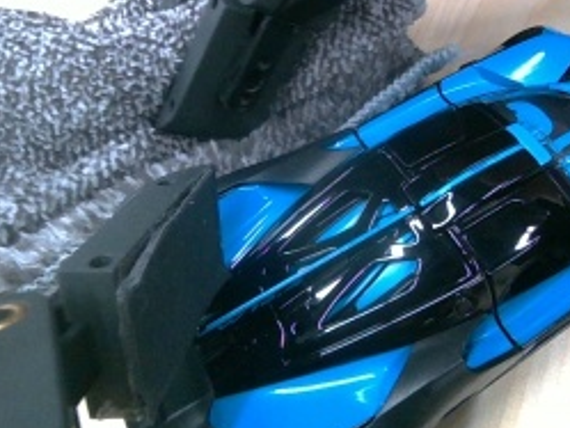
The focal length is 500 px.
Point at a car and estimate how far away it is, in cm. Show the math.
Pixel: (404, 230)
Edge pixels: (384, 114), (508, 369)
Size in the image = √((508 − 384)² + (369 − 114)²) = 284 px
Real size ≈ 5.9 cm
Depth = focal length × real size ÷ size in the image = 500 × 5.9 ÷ 284 = 10.4 cm
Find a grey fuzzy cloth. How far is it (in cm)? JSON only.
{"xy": [17, 147], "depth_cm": 11.0}
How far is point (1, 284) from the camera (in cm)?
9.0
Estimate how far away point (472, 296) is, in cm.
9.5
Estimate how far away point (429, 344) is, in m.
0.09
